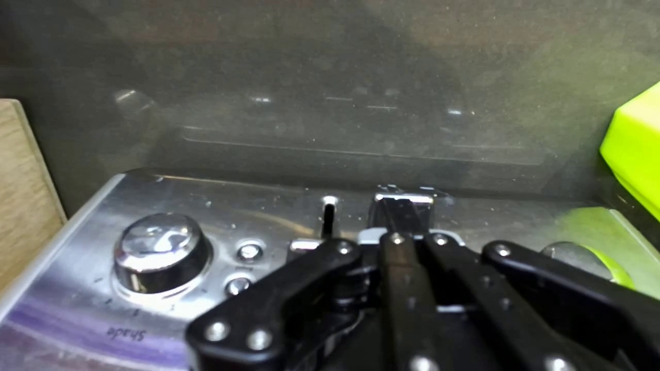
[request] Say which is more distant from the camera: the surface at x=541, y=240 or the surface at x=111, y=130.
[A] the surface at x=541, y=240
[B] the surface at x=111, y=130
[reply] B
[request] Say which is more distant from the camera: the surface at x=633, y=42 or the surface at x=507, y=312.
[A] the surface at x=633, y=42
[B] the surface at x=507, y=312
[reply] A
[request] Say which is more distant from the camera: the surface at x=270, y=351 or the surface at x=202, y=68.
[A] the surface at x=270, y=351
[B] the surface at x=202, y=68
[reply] B
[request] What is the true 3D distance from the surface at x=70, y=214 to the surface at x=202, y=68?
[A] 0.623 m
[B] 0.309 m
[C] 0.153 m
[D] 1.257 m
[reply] C
